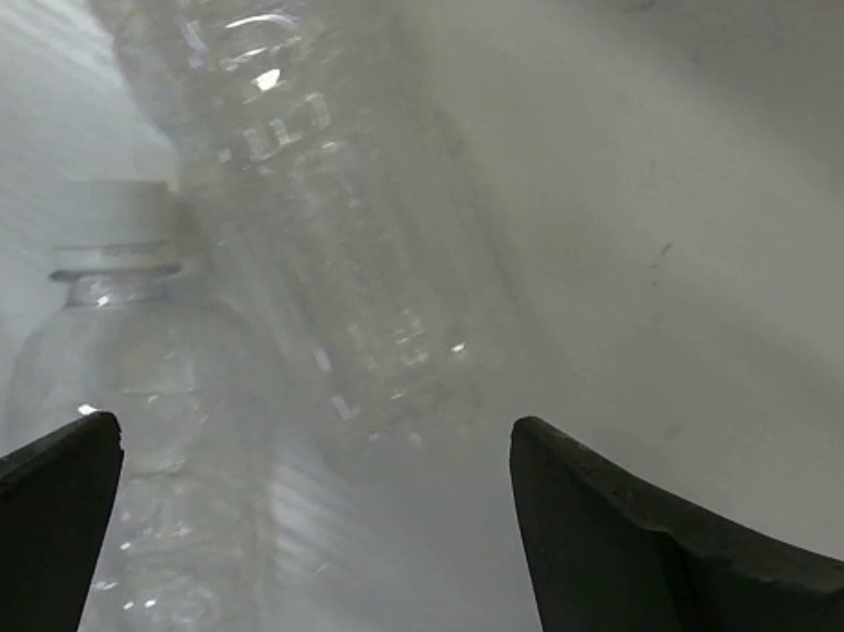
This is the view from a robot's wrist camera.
how far do I still have to push forward to be even with the bottle at (263, 52)
Give it in millimetres.
106
how far left-right is the bottle at (263, 52) relative to the hand
Give it in millimetres. Positive means right.
-16
